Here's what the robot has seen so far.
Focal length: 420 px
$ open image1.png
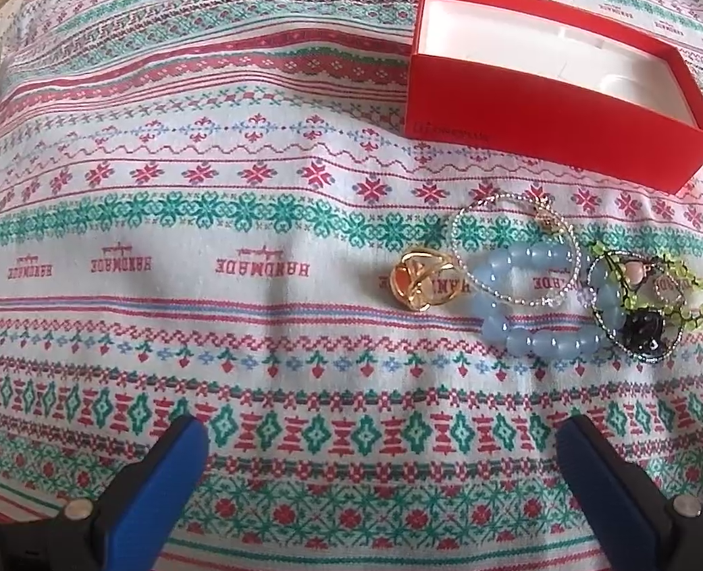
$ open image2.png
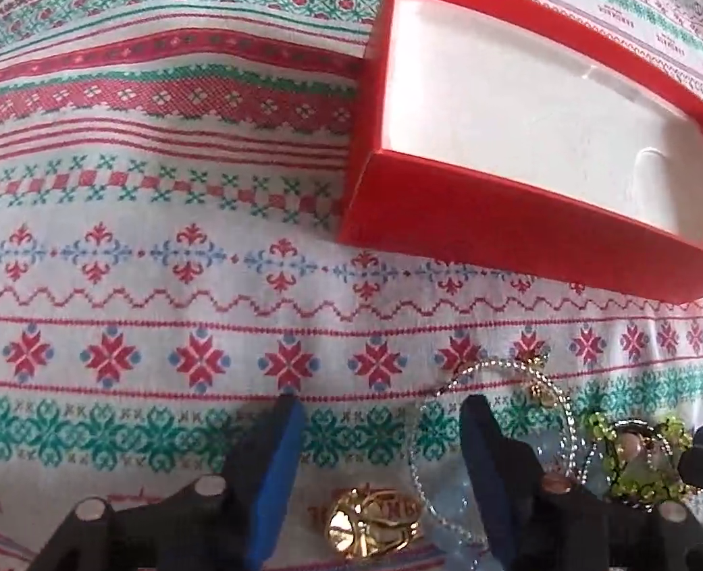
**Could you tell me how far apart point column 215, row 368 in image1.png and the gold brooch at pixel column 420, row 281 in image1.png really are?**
about 9 cm

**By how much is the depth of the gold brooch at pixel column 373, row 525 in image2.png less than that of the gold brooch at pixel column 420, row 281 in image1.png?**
6 cm

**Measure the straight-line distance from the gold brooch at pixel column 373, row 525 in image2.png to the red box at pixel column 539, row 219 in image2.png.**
about 10 cm

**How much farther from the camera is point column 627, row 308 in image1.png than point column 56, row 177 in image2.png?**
5 cm

